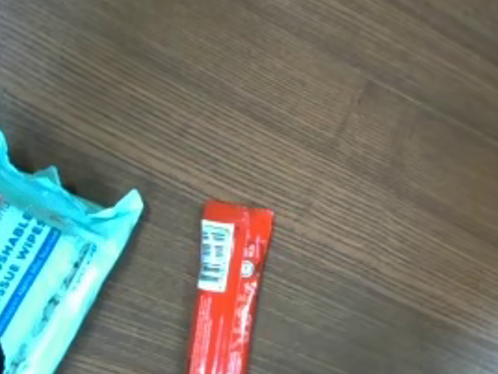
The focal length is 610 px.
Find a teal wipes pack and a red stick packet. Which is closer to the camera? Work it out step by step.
Teal wipes pack: at (23, 259), depth ≈ 24.1 cm
Red stick packet: at (236, 226), depth ≈ 29.7 cm
Comparison: 24.1 < 29.7
Closer to the camera: teal wipes pack
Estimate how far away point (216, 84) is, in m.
0.31
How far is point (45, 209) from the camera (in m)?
0.25
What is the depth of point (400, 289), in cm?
33.2
